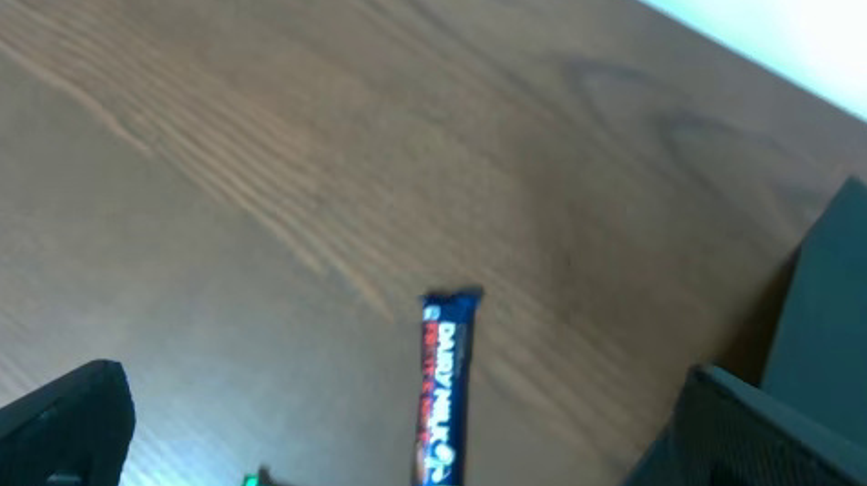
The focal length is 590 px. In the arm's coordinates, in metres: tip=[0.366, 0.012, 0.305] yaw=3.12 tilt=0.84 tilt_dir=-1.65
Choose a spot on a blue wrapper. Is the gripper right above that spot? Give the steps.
Blue wrapper: at (448, 306)
Spot straight below the gripper: (364, 413)
Gap right in the picture ≈ 0.055 m
Gap up in the picture ≈ 0.067 m
Picture right, in the arm's axes = (cos(yaw), sin(yaw)) = (cos(3.12), sin(3.12)) = (-1.000, 0.022)
Picture up, in the arm's axes = (-sin(yaw), cos(yaw)) = (-0.022, -1.000)
Move = gap right · picture right + gap up · picture up = 0.055 · (-1.000, 0.022) + 0.067 · (-0.022, -1.000) = (-0.056, -0.066) m
Goal = tip + move = (0.366, 0.012) + (-0.056, -0.066) = (0.310, -0.054) m
Length of the move = √((-0.056)² + (-0.066)²) = 0.087 m
Lined up (within 0.02 m)? 0.087 ≥ 0.02, so no
